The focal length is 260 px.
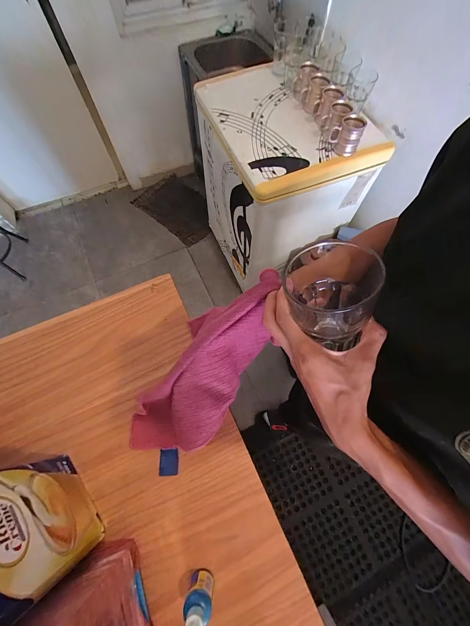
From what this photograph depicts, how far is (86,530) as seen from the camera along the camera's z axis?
30.9 centimetres

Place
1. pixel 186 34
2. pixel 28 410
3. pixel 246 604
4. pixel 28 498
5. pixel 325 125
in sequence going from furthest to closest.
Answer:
1. pixel 186 34
2. pixel 325 125
3. pixel 28 410
4. pixel 246 604
5. pixel 28 498

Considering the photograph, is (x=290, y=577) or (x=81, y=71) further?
(x=81, y=71)

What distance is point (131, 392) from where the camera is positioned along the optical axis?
0.403m

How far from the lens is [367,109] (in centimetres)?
86.0

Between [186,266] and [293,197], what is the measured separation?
920 mm

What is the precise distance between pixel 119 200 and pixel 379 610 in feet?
8.463

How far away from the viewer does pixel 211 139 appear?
3.416 ft

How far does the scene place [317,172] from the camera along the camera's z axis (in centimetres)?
82.5

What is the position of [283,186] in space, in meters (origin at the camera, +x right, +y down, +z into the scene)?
(0.155, -0.404, 0.825)

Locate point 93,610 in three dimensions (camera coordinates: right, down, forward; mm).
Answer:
(-124, 260, 226)

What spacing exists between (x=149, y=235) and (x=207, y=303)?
2.161 ft

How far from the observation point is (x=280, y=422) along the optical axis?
125.0 centimetres

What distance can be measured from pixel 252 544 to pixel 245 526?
21 millimetres

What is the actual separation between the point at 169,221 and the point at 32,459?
1.720m

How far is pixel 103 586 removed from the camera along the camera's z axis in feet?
0.803

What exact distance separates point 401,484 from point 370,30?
1.186m

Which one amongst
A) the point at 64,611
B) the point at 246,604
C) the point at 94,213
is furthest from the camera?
the point at 94,213

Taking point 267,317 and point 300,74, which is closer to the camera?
point 267,317

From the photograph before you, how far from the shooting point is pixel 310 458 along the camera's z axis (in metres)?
1.228

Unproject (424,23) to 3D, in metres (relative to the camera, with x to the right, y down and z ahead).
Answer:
(0.557, -0.852, 0.765)

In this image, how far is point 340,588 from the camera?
106.0 cm

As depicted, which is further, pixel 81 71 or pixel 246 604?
pixel 81 71
